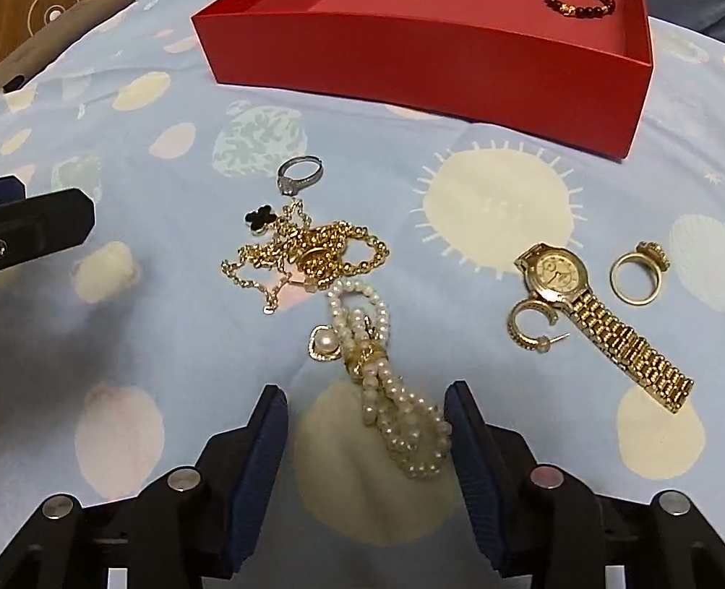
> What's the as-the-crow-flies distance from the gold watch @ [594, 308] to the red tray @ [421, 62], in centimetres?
About 13 cm, straight-line.
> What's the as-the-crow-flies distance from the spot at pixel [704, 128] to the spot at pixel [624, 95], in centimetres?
About 9 cm, straight-line.
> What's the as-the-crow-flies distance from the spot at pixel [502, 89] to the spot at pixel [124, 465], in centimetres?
About 21 cm, straight-line.
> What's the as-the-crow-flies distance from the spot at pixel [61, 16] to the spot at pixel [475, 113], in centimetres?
About 62 cm, straight-line.
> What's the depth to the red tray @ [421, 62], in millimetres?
The red tray @ [421, 62] sits about 176 mm away.
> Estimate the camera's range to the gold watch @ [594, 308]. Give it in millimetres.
Maybe 136 mm.
